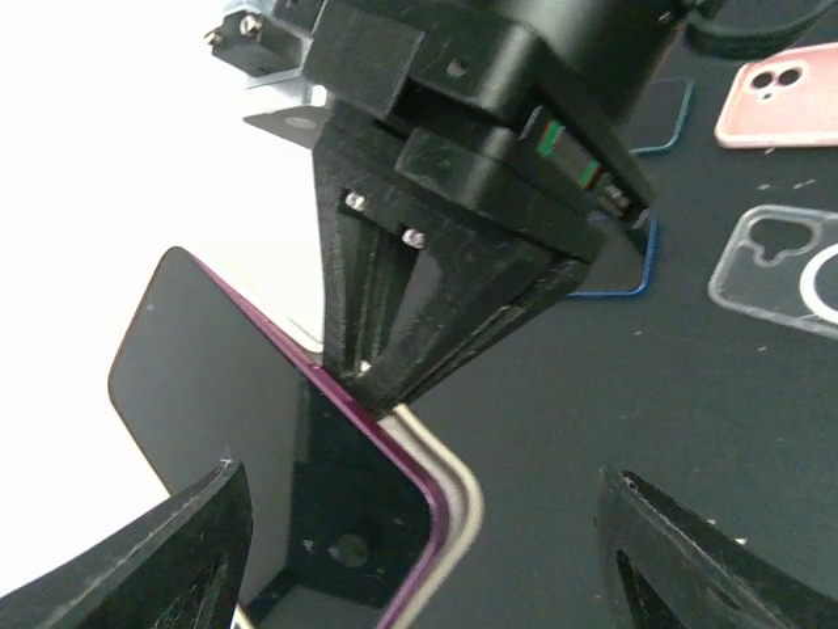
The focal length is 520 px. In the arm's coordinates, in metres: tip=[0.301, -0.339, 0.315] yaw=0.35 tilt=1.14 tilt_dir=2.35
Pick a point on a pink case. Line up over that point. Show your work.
Pink case: at (775, 114)
Spot straight below the gripper: (782, 579)
Offset right in the picture ≈ 0.089 m
Offset up in the picture ≈ 0.303 m
Picture right, in the arm's axes = (cos(yaw), sin(yaw)) = (cos(0.35), sin(0.35)) = (0.939, 0.343)
Picture up, in the arm's axes = (-sin(yaw), cos(yaw)) = (-0.343, 0.939)
Move = offset right × picture right + offset up × picture up = 0.089 × (0.939, 0.343) + 0.303 × (-0.343, 0.939) = (-0.020, 0.315) m
Target = tip + move = (0.301, -0.339) + (-0.020, 0.315) = (0.281, -0.024) m
Length of the move = √((-0.020)² + 0.315²) = 0.316 m
Lined up already (within 0.02 m)? 0.316 ≥ 0.02, so no
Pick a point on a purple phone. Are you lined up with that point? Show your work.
Purple phone: at (211, 383)
Spot straight below the gripper: (782, 579)
Offset right in the picture ≈ -0.092 m
Offset up in the picture ≈ 0.046 m
Picture right, in the arm's axes = (cos(yaw), sin(yaw)) = (cos(0.35), sin(0.35)) = (0.939, 0.343)
Picture up, in the arm's axes = (-sin(yaw), cos(yaw)) = (-0.343, 0.939)
Move = offset right × picture right + offset up × picture up = -0.092 × (0.939, 0.343) + 0.046 × (-0.343, 0.939) = (-0.102, 0.012) m
Target = tip + move = (0.301, -0.339) + (-0.102, 0.012) = (0.199, -0.327) m
Length of the move = √((-0.102)² + 0.012²) = 0.103 m
Lined up (within 0.02 m)? 0.103 ≥ 0.02, so no
